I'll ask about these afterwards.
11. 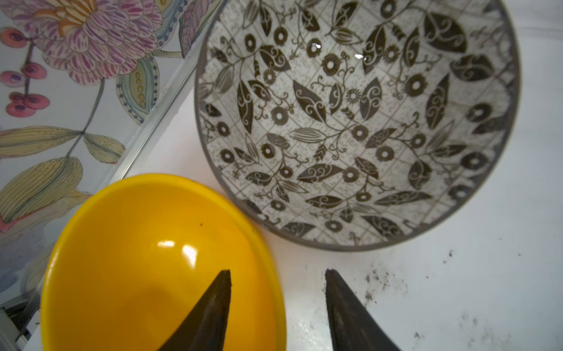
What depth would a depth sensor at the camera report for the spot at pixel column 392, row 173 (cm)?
9.6 cm
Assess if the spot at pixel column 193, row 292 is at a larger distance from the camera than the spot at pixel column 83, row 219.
yes
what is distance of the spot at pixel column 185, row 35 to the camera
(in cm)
19.4 cm
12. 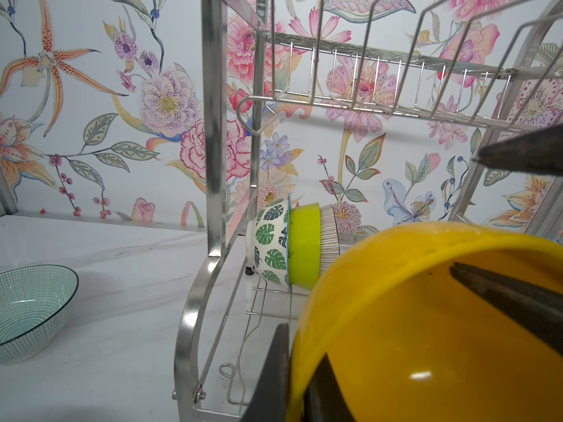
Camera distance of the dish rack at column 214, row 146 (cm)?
18.0 cm
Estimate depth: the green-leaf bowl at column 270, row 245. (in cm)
27.9 cm
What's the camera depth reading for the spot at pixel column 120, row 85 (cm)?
45.3 cm
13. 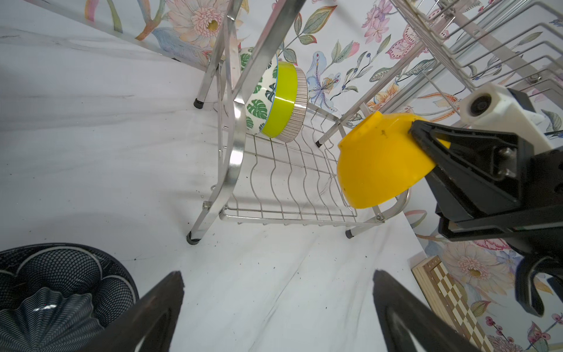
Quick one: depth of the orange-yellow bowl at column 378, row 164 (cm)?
18.3 cm
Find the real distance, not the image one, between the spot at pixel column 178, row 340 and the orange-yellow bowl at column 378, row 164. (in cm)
24.7 cm
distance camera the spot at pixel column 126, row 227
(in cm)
21.4 cm
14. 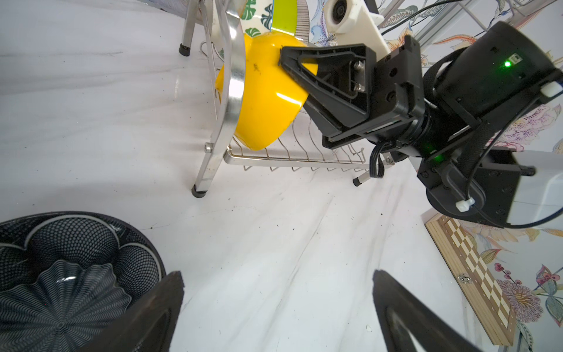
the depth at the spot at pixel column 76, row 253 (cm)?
14.1 cm
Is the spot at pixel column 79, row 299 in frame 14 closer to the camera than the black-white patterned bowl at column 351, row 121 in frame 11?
no
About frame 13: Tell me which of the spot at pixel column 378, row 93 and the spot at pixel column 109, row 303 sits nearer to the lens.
the spot at pixel column 109, row 303
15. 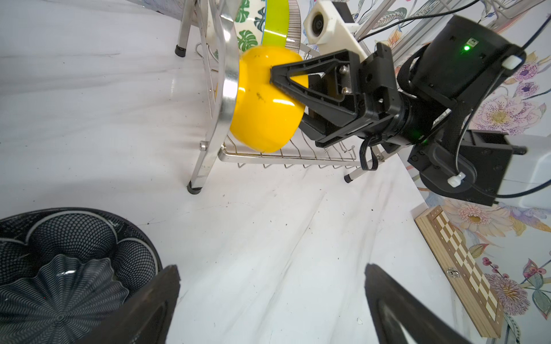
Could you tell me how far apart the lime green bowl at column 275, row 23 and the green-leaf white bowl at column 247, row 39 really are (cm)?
3.9 cm
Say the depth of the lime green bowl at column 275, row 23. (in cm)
23.5 cm
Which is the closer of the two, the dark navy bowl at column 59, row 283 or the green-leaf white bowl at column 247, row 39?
the dark navy bowl
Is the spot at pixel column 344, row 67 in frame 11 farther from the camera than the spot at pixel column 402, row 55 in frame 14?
no
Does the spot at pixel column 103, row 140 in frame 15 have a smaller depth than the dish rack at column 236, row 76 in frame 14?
no
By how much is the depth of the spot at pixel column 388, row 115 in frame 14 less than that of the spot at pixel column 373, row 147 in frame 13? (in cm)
3.8 cm
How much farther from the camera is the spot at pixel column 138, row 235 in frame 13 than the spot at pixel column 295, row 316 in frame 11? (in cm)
8.9 cm
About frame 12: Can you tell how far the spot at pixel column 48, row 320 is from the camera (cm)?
25.5 cm
